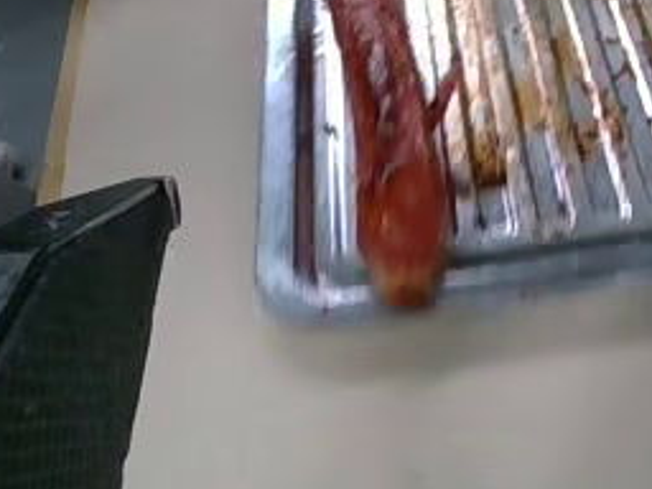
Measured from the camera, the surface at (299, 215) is 9.1 inches away.
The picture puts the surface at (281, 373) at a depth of 8.6 inches.
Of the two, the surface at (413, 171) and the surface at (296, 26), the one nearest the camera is the surface at (413, 171).
